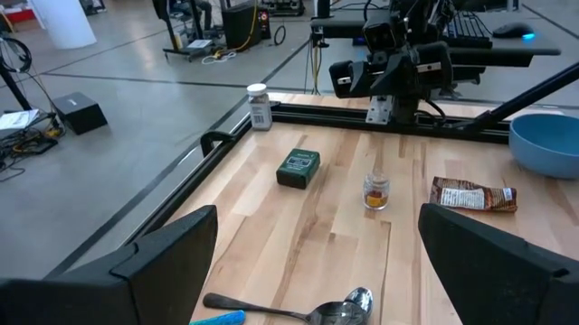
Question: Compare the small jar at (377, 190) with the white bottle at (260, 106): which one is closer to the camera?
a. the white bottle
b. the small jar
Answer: b

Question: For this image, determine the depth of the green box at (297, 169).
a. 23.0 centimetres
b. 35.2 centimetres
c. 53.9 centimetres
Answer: c

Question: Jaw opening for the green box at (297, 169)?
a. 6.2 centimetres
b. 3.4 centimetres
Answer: a

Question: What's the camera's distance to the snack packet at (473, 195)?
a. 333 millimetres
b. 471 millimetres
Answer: b

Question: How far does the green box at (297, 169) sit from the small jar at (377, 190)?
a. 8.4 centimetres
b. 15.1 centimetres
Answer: b

